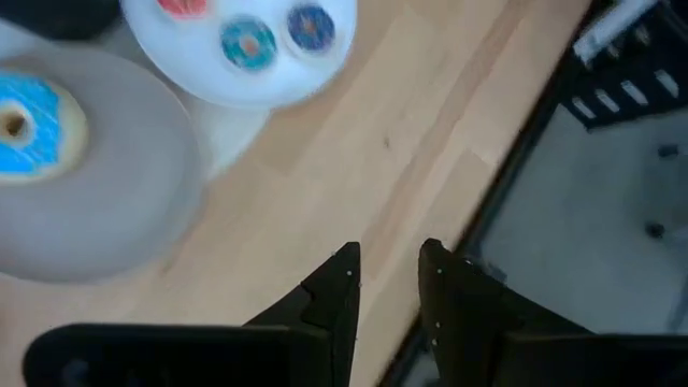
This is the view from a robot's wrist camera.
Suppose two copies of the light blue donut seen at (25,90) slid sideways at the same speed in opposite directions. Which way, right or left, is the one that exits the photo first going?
left
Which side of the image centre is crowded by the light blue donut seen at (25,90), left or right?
left
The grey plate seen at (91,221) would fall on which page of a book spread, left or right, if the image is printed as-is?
left
